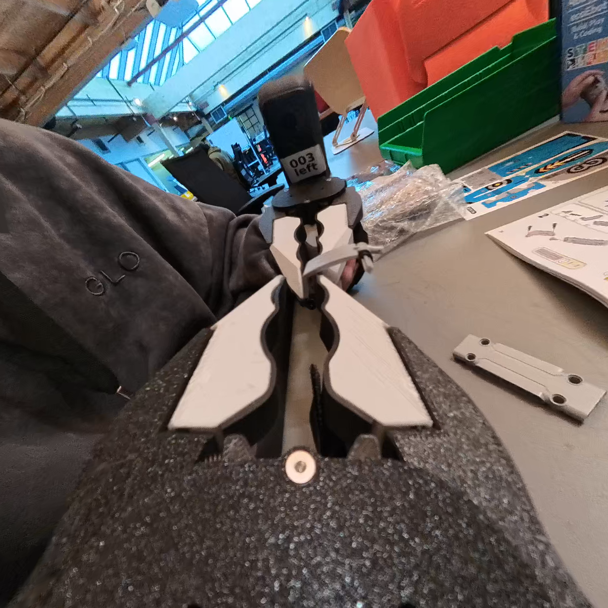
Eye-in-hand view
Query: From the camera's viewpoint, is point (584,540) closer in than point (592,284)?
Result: yes
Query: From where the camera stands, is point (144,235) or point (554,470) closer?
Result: Point (554,470) is in front.
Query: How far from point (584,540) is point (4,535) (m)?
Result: I'd say 0.293 meters.
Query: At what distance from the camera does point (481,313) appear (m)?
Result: 0.212 meters, roughly.
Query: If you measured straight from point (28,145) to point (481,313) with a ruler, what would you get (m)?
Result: approx 0.448 meters
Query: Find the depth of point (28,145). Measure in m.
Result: Approximately 0.248 meters.
